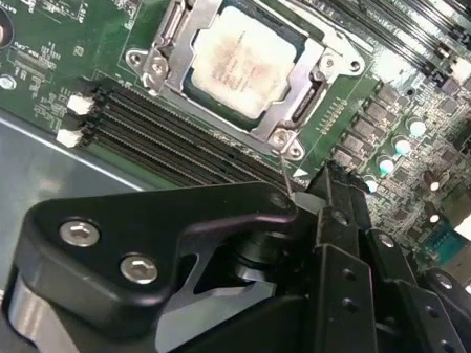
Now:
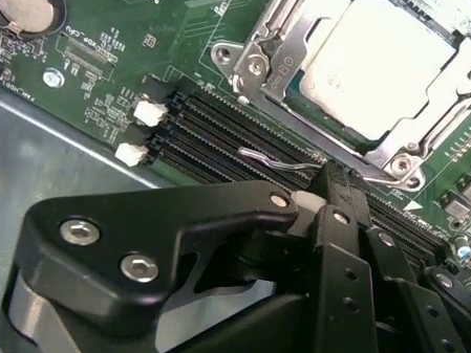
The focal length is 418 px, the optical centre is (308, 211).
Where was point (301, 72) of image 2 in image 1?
[191, 69]
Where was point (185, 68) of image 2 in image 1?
[107, 70]
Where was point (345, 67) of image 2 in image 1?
[223, 64]
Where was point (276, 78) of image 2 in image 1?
[174, 74]
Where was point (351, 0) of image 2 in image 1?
[219, 14]
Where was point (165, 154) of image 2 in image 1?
[98, 138]
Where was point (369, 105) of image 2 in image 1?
[246, 92]
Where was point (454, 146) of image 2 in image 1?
[321, 121]
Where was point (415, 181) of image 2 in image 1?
[297, 152]
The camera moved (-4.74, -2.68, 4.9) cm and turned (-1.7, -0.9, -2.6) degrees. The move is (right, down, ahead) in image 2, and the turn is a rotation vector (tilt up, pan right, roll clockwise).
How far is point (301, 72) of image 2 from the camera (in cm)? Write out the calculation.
In image 1: (191, 69)
Lens distortion: small
With the camera's turn undone = (191, 69) rotated by (1.7, 0.9, 2.6) degrees = (204, 51)
Parallax in x = 204 - 301 = -97 px
Pixels from centre = 204 - 308 = -104 px
Depth = (focal length * move right - pixels from centre * move ahead) / parallax = (418 * (-4.74) - (-104) * 4.9) / (-97) = (-1981.32 - (-509.6)) / (-97) = -1471.72 / (-97) = 15.2 cm
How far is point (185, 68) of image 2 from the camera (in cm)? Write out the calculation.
In image 1: (107, 70)
Lens distortion: small
With the camera's turn undone = (107, 70) rotated by (1.7, 0.9, 2.6) degrees = (120, 48)
Parallax in x = 120 - 185 = -65 px
Pixels from centre = 120 - 308 = -188 px
Depth = (focal length * move right - pixels from centre * move ahead) / parallax = (418 * (-4.74) - (-188) * 4.9) / (-65) = (-1981.32 - (-921.2)) / (-65) = -1060.12 / (-65) = 16.3 cm
